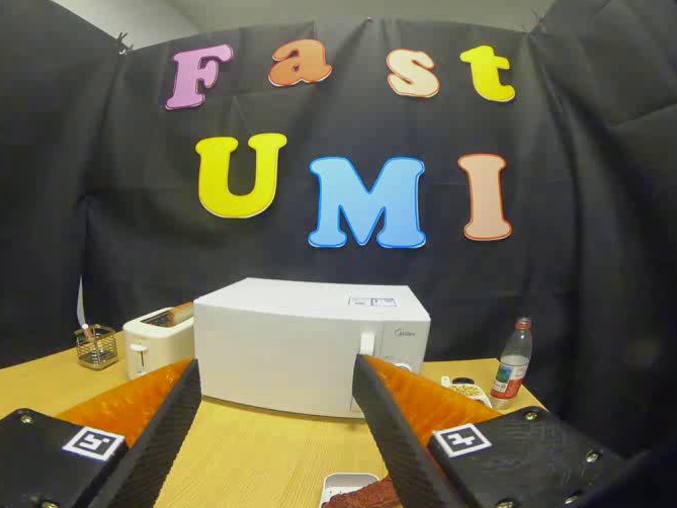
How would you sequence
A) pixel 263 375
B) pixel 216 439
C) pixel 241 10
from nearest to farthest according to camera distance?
pixel 216 439 → pixel 263 375 → pixel 241 10

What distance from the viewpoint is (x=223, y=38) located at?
101.2cm

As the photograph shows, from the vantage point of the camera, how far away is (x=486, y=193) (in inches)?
37.21

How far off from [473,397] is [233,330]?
1.631ft

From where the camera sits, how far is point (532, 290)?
900 mm

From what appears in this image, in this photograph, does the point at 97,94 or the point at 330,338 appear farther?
the point at 97,94

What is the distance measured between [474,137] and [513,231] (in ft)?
1.188

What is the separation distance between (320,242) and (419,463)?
0.905 metres

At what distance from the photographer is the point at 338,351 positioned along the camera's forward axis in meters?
0.515

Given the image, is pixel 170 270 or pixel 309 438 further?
pixel 170 270

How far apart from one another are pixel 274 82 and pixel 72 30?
0.929 meters

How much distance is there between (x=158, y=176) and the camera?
3.225ft

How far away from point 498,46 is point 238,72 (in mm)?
1050

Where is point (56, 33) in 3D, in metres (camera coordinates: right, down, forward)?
(-1.019, -0.957, 0.610)

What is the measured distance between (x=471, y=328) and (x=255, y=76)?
1201 millimetres

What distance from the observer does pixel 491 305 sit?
0.923 meters

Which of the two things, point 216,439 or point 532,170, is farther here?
point 532,170

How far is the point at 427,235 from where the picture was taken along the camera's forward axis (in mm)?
954

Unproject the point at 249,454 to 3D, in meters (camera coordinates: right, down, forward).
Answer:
(-0.118, 0.362, 0.412)

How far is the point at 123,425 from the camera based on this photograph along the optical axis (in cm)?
7.8

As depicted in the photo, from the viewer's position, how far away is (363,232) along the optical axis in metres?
0.964

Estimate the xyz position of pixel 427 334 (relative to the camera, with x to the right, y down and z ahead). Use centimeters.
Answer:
(14.4, 14.5, 50.0)

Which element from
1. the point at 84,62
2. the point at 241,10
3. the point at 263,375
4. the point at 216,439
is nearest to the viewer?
the point at 216,439
